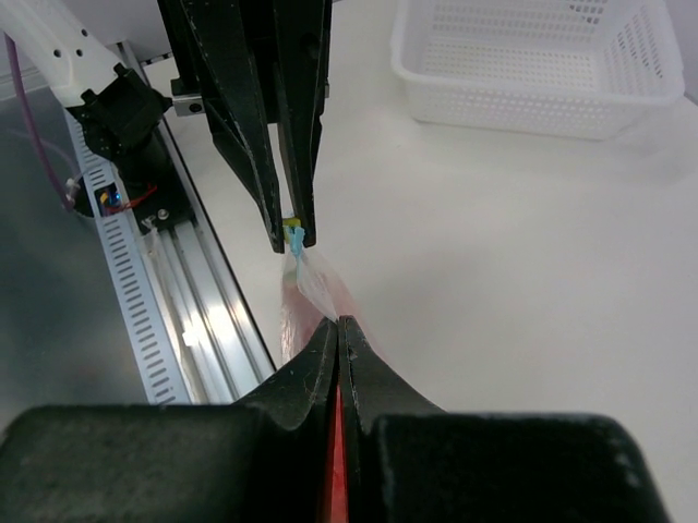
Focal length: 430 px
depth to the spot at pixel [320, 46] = 0.17 m
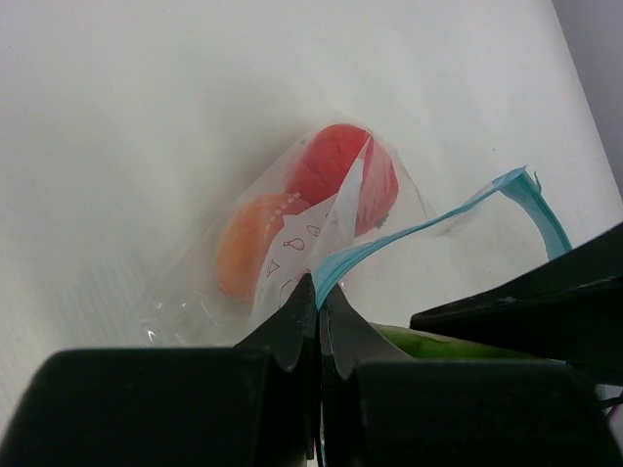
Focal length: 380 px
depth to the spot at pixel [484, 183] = 0.38 m
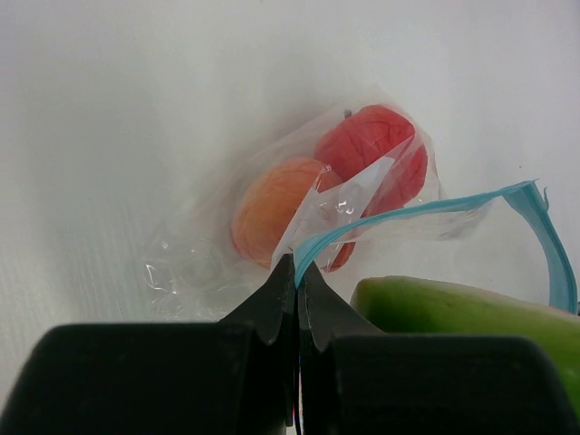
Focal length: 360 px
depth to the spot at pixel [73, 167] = 0.18 m
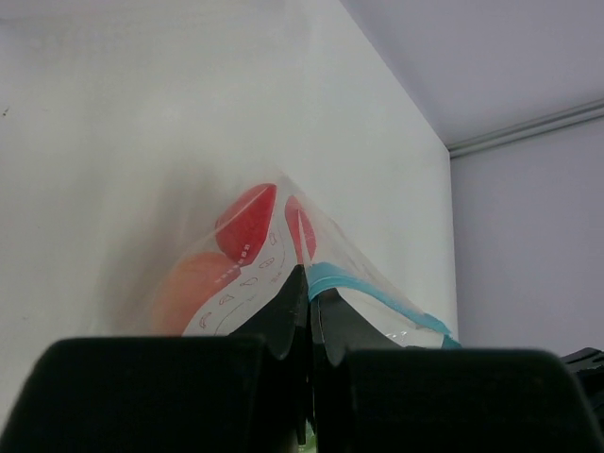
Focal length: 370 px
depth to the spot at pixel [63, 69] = 0.24 m
